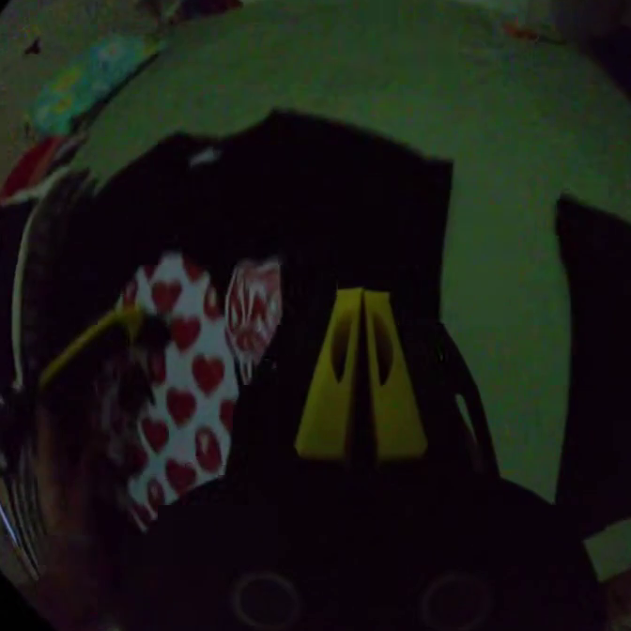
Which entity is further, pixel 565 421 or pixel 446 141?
pixel 446 141

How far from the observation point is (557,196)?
219 mm

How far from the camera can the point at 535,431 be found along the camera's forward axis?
178 millimetres

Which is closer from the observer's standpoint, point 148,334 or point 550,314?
point 550,314

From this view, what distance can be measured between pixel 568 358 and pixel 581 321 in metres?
0.040

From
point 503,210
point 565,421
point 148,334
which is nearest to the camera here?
point 565,421

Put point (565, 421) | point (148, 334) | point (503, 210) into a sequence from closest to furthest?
point (565, 421) → point (503, 210) → point (148, 334)

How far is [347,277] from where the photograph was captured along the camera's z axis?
0.246 metres

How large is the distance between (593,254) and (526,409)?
0.631ft

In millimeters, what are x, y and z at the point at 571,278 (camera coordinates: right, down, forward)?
(260, -37, 187)

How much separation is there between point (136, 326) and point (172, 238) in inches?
4.66

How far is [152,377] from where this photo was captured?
0.287 meters

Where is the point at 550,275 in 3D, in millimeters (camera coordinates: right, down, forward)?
(243, -41, 203)

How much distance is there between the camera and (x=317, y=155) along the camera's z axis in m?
0.291

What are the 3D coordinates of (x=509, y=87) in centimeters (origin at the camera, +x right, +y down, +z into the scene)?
(33.4, -42.7, 28.7)

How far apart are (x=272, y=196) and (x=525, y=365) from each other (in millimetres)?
326

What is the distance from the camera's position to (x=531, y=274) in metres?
0.209

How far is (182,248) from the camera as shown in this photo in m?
0.314

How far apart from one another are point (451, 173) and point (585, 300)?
20.5cm

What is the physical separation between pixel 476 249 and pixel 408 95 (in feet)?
0.963

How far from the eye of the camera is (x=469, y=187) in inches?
9.78

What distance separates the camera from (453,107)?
11.43 inches

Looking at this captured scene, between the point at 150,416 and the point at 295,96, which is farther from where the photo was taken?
the point at 295,96
